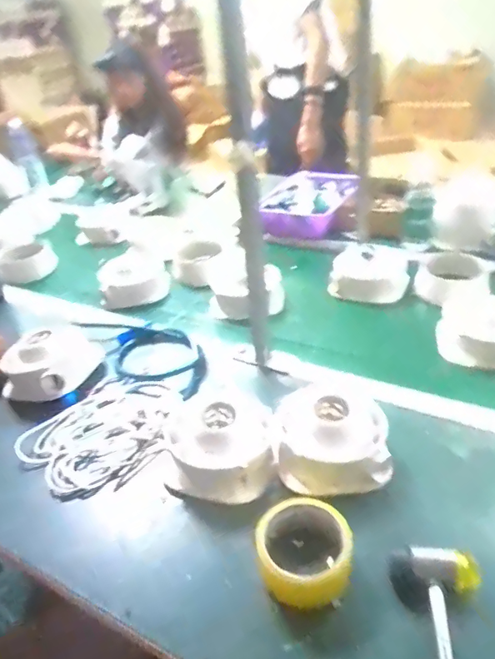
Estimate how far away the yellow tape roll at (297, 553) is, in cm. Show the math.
Opposite edges: (303, 497), (303, 609)
True size ≈ 11.2 cm
Apparent size = 609 - 497 = 112 px
Focal length ≈ 490 px
Distance = focal length × true size / apparent size = 490 × 11.2 / 112 = 49.0 cm
